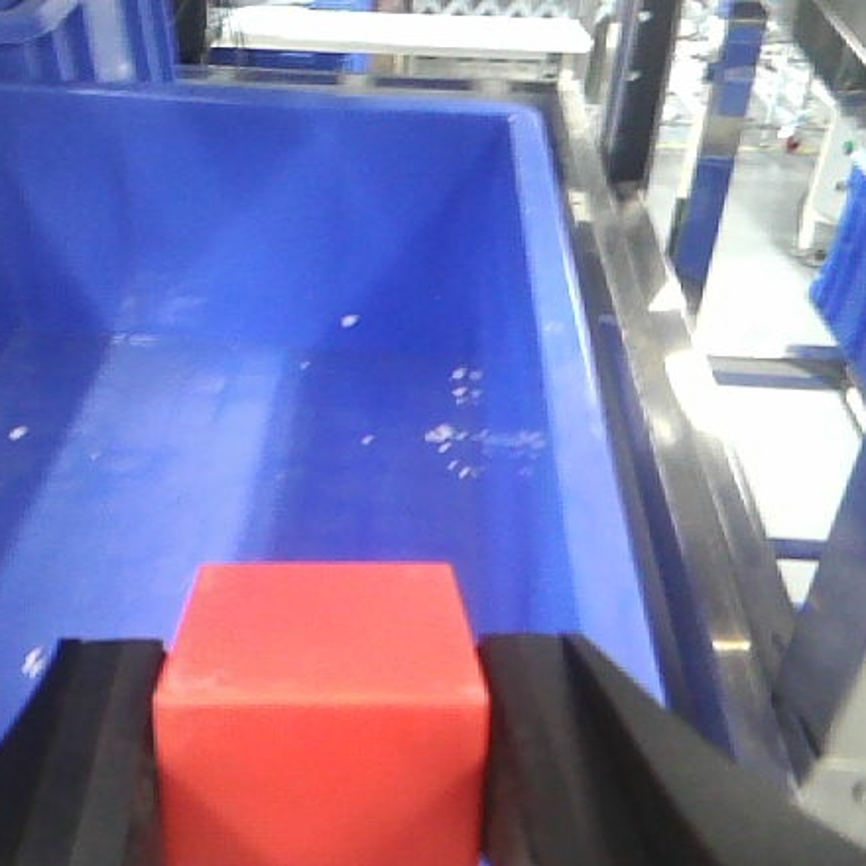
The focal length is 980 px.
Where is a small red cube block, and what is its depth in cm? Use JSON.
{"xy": [323, 689], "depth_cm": 9.2}
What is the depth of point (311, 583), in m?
0.112
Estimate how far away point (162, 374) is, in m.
0.621
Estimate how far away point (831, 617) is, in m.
0.372
